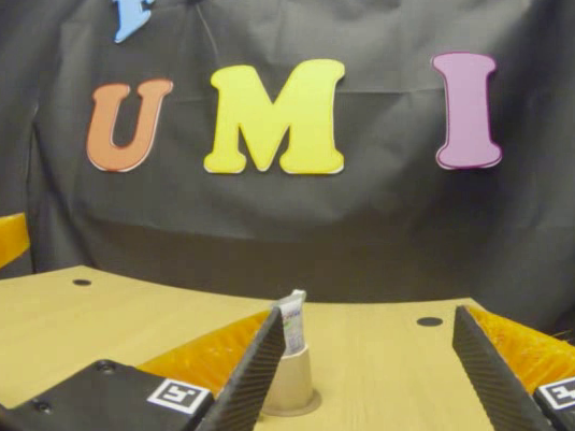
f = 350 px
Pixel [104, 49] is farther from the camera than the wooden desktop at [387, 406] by 26.1 inches.
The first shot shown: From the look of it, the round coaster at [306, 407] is 14.5 inches from the camera.
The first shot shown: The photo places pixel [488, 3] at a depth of 24.6 inches.
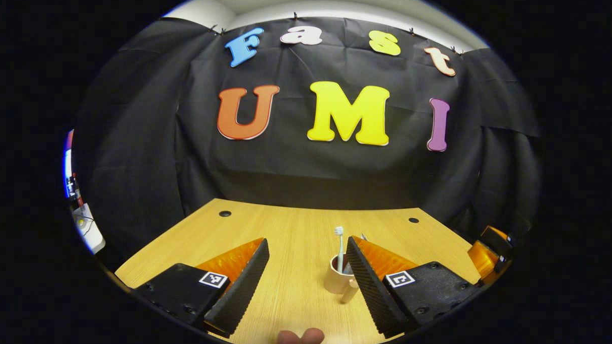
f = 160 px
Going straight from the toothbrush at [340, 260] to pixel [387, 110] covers 26.8 inches.
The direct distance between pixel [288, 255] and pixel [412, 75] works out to 40.8 inches.
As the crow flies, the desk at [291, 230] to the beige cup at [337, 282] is 11.4 inches.
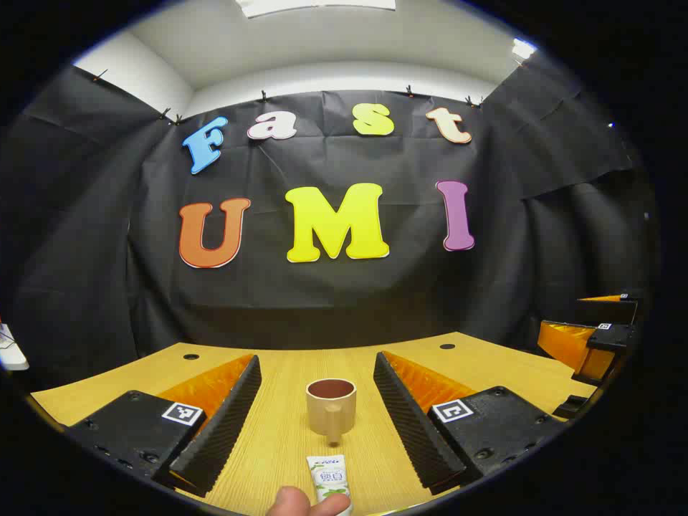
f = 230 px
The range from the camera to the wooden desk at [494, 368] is 16.1 inches.
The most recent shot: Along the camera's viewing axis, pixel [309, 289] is 28.9 inches out.
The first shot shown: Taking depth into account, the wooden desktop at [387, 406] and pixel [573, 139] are 29.0 inches apart.
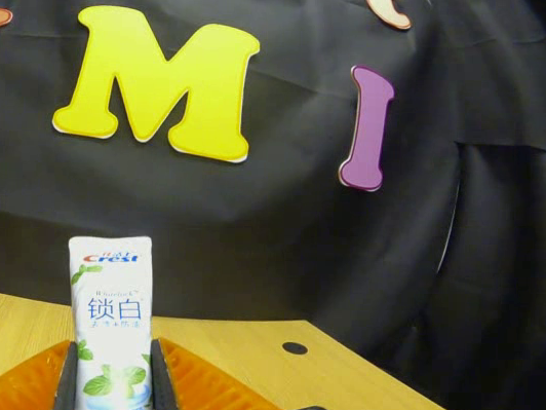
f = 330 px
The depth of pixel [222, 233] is 23.5 inches.
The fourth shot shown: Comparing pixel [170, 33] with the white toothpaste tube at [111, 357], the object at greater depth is pixel [170, 33].
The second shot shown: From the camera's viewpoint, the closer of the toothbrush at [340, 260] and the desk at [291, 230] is the toothbrush.
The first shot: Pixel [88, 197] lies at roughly 38.8 inches from the camera.
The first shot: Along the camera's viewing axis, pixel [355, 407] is 14.2 inches out.
